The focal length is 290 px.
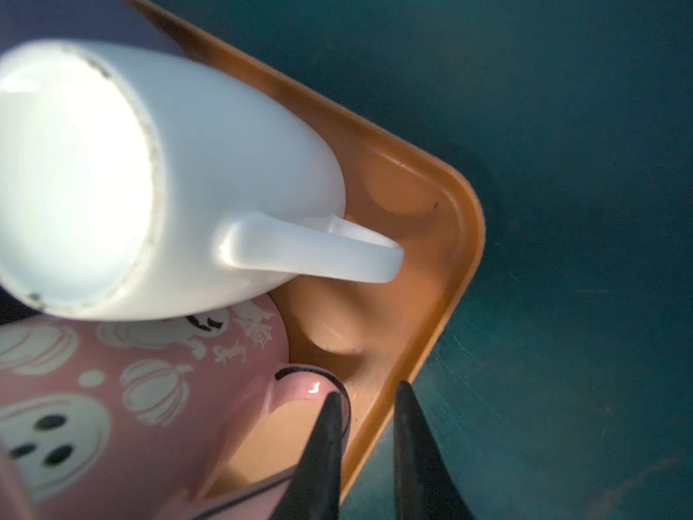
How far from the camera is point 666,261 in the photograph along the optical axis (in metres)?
0.132

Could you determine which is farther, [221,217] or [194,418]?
[194,418]

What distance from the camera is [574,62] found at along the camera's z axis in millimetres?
128

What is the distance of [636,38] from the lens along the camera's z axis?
12.3 centimetres

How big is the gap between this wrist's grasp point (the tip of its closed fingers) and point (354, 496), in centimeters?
11.7

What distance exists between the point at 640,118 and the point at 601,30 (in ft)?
0.137

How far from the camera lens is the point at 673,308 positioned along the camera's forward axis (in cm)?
13.5

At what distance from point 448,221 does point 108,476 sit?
14.5cm

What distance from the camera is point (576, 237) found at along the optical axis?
138 mm

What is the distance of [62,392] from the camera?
7.1 cm

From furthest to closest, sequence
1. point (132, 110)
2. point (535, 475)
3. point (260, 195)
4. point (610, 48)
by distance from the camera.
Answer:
point (535, 475) → point (610, 48) → point (260, 195) → point (132, 110)

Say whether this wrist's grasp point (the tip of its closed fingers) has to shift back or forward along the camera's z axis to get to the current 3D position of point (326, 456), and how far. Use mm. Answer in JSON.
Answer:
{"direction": "back", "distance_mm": 27}

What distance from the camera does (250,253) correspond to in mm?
72

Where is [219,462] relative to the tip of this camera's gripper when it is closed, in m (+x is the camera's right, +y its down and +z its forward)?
(-0.047, 0.020, 0.008)

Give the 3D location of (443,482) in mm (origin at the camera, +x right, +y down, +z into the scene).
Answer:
(21, 44, 64)

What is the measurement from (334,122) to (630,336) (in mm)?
177

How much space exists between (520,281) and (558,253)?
0.021 metres

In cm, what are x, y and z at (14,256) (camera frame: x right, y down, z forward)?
(-7.1, -0.1, 6.4)

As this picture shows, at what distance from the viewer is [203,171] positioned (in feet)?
0.205

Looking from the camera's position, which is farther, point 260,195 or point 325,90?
point 325,90

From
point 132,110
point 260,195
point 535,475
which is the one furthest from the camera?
point 535,475

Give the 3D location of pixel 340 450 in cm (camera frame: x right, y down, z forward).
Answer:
(-0.2, 4.8, 8.2)

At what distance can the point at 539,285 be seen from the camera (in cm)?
14.4

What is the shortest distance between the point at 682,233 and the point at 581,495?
0.432 feet

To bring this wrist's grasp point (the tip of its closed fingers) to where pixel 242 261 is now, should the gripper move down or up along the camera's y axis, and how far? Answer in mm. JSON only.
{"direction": "up", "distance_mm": 45}

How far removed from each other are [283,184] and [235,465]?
0.601 ft

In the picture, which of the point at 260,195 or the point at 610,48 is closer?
the point at 260,195
